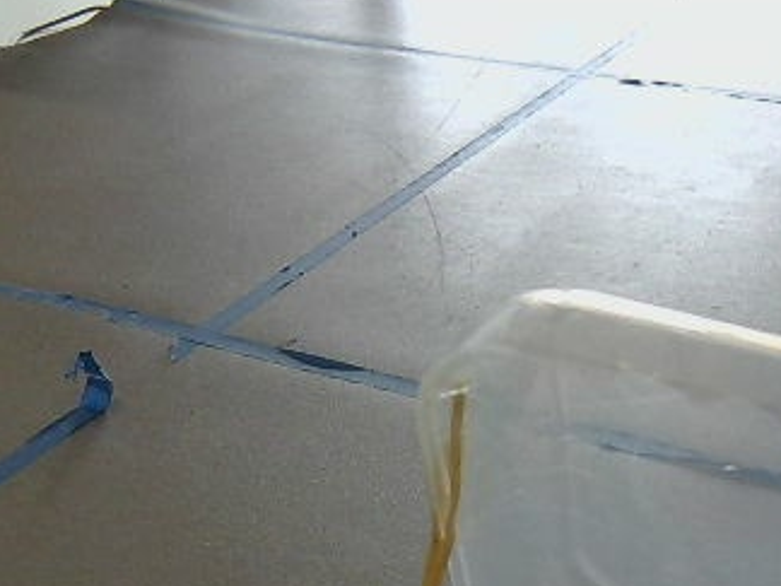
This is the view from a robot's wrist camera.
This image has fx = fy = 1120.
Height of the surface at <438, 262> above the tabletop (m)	0.000
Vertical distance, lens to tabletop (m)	0.219
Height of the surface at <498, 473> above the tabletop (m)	0.099
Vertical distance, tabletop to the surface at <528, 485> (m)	0.093
